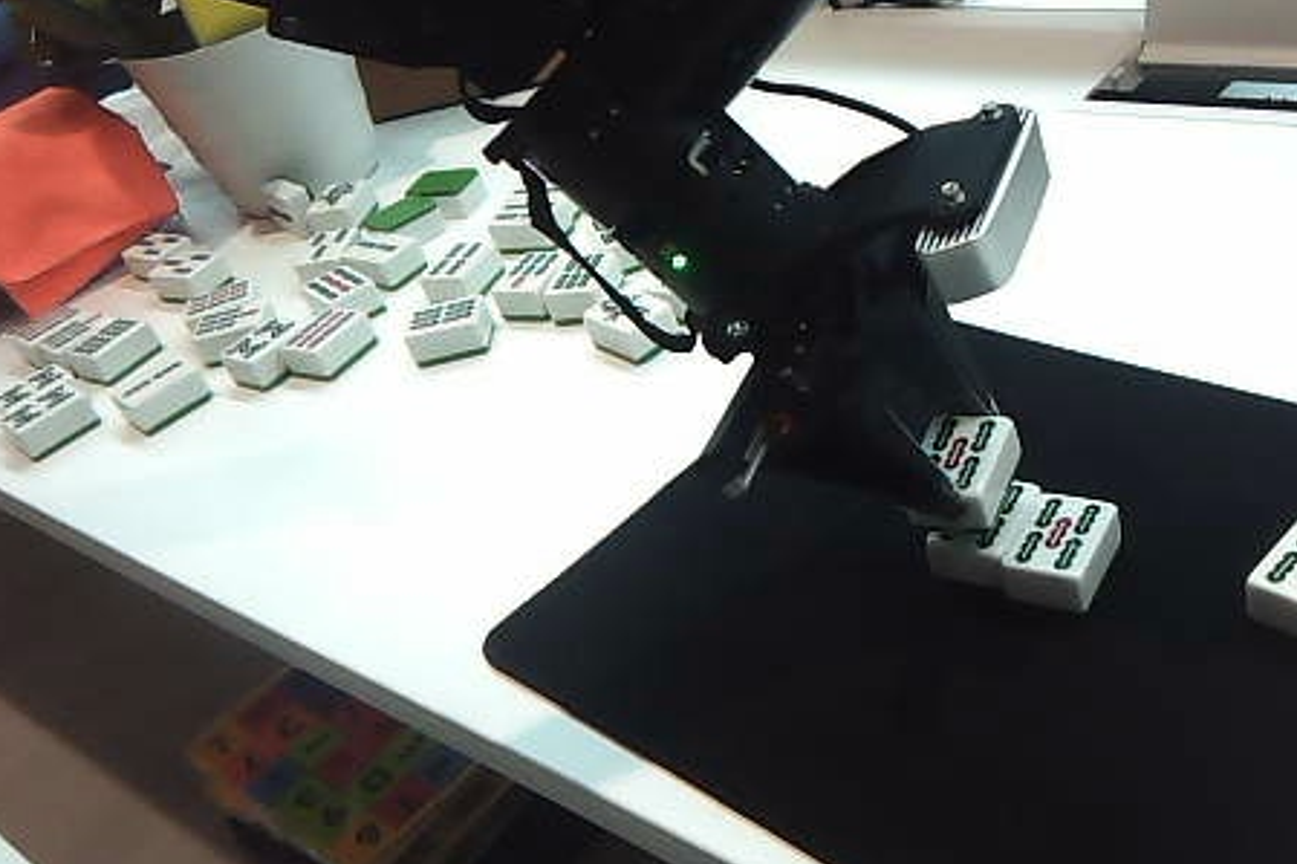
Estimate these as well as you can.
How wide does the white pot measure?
5.1in.

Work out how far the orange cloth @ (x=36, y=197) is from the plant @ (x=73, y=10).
5.3in.

